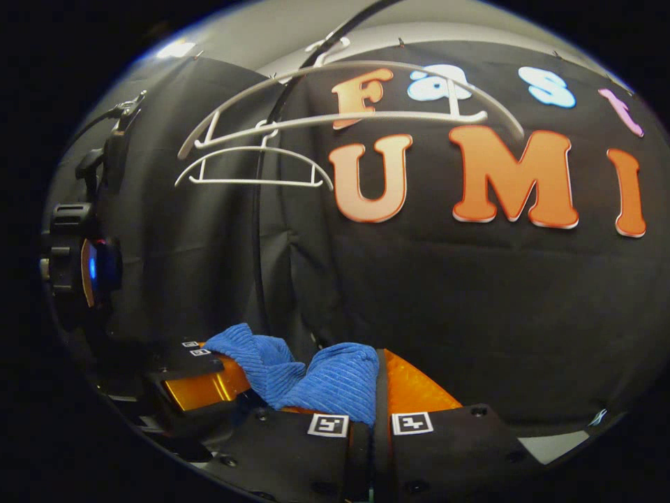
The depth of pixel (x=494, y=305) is 50.6 centimeters.
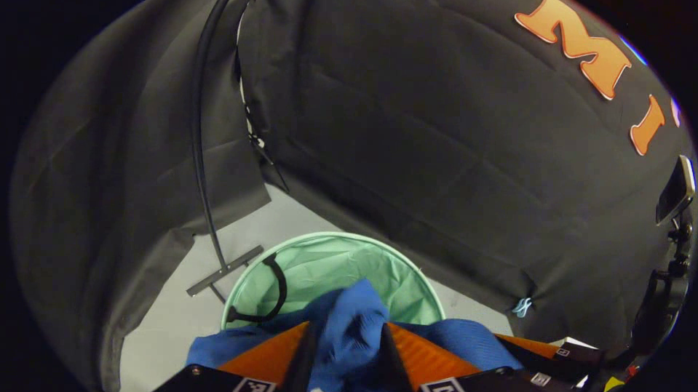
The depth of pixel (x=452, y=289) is 101.2 centimeters.
